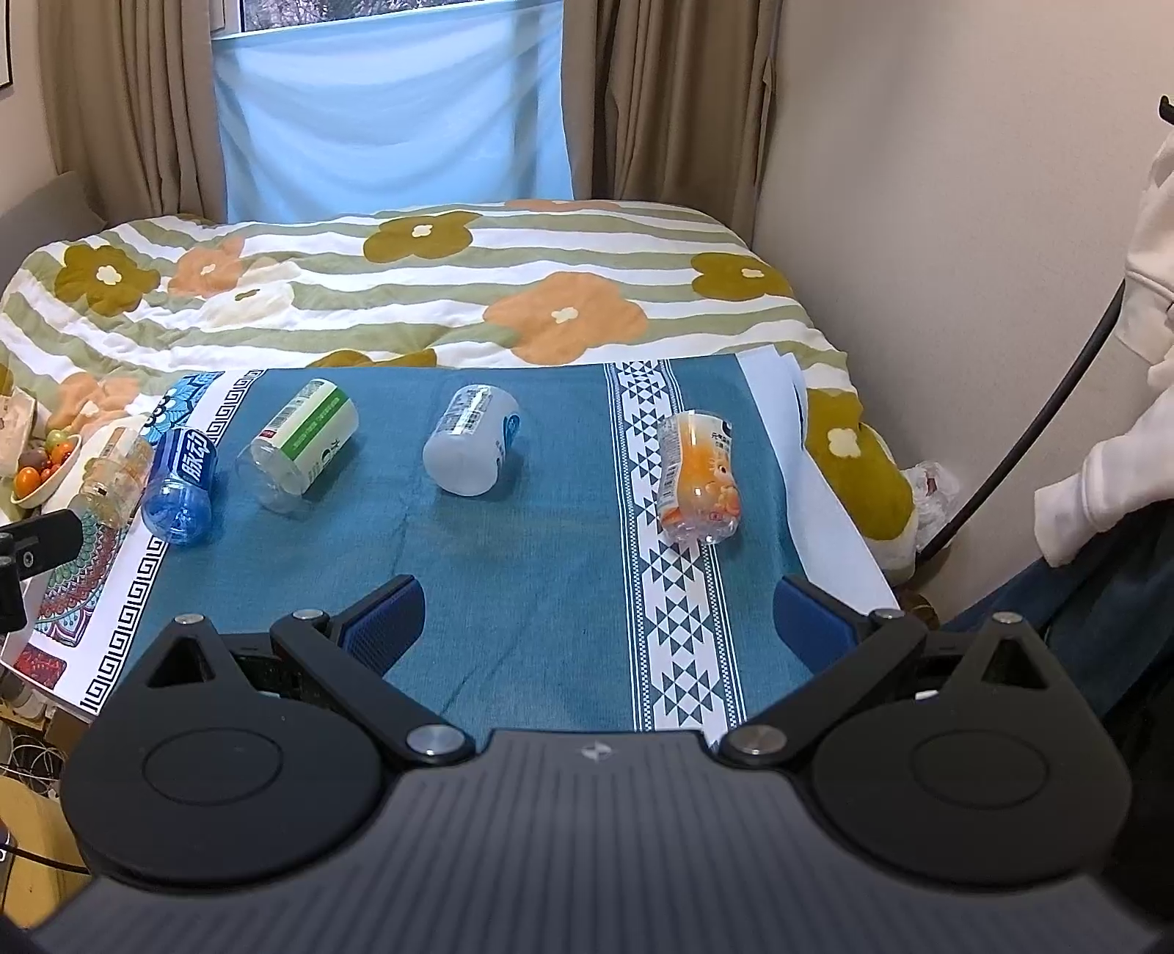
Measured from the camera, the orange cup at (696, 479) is 15.1 inches away.
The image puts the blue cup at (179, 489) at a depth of 13.9 inches.
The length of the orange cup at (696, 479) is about 4.0 inches.
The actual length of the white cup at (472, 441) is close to 3.7 inches.
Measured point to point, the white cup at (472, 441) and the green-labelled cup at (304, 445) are 5.7 inches apart.
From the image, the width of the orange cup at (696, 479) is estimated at 2.2 inches.
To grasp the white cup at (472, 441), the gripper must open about 2.3 inches.
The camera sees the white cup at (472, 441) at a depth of 15.8 inches.
